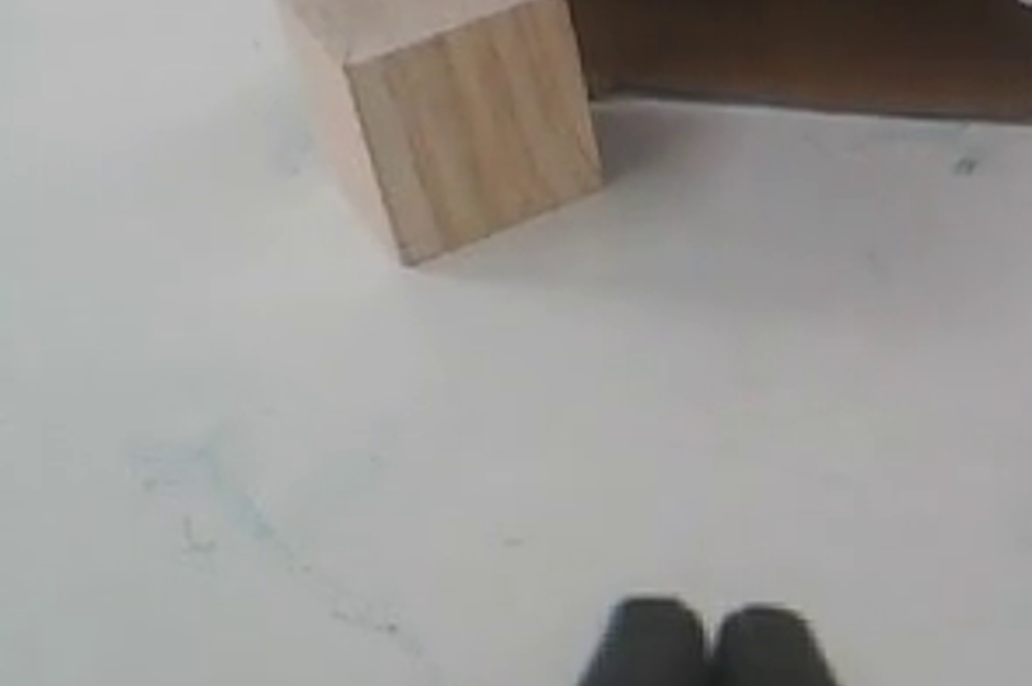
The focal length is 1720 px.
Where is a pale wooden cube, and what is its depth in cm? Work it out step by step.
Position in the image: (439, 54)
Edges: (320, 129), (576, 44)
Apparent span = √((576 - 320)² + (129 - 44)²) = 270 px
Actual span ≈ 7.2 cm
Depth = focal length · actual span / apparent span = 1720 · 7.2 / 270 = 45.9 cm
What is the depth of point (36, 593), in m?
0.369
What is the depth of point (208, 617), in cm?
35.6
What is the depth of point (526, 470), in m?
0.381
